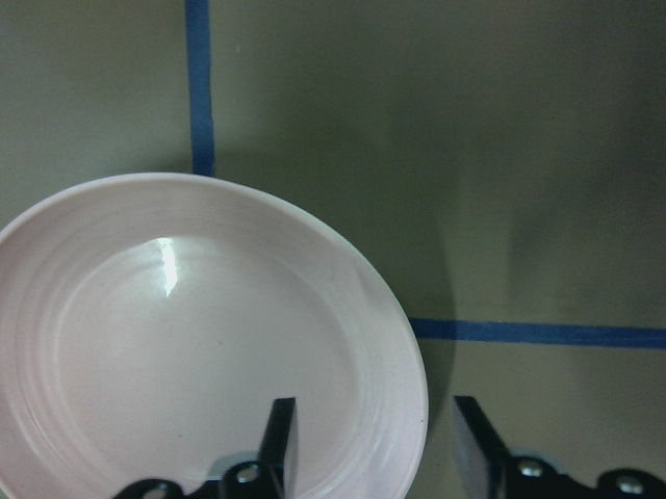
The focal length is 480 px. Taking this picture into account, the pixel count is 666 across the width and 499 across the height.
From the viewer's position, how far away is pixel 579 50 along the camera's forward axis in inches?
8.23

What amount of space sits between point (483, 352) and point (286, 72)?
16.5 cm

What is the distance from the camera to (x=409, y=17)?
0.687 feet

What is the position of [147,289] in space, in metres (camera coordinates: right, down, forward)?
(-0.093, 0.020, 0.234)

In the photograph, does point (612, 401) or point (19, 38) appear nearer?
point (19, 38)

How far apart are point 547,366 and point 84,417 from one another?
236 millimetres

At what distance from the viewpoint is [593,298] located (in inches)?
9.16

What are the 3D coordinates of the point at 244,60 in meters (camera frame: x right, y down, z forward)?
(-0.042, -0.085, 0.217)

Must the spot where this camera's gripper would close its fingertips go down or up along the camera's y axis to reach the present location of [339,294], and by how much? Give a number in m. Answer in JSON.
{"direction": "up", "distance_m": 0.037}

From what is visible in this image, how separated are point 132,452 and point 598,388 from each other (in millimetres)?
243

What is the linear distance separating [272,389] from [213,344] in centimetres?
3.7

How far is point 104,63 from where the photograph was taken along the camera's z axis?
0.220 meters

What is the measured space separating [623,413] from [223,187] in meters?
0.228

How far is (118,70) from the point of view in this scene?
221 millimetres

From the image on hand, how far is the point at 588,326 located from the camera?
23.6 cm

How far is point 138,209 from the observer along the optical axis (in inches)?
8.29

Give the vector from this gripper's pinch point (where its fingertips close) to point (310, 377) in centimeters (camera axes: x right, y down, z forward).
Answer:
(-2.5, 0.7, 8.3)

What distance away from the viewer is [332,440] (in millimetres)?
250

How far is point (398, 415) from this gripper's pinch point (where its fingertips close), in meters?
0.071

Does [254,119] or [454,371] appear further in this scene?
[454,371]

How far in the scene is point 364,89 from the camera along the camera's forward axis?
21.7 cm

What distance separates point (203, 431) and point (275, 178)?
0.139 meters

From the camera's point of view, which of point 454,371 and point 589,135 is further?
point 454,371

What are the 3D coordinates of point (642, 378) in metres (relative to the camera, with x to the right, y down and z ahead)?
(0.153, 0.066, 0.241)

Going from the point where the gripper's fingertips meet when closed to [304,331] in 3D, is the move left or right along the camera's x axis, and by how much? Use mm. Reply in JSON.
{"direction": "left", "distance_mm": 28}
